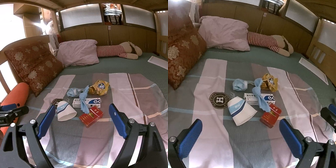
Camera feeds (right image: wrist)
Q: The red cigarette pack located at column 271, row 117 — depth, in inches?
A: 12.9 inches, roughly.
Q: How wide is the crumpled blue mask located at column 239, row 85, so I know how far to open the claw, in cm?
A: Somewhere near 6.3 centimetres.
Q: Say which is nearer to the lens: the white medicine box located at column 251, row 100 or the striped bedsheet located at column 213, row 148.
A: Looks like the striped bedsheet.
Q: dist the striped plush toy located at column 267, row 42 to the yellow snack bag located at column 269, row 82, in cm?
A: That's roughly 76.1 centimetres.
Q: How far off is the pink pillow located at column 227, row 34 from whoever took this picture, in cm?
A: 69.4 centimetres from the camera.
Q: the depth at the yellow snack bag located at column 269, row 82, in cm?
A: Roughly 42.0 centimetres.
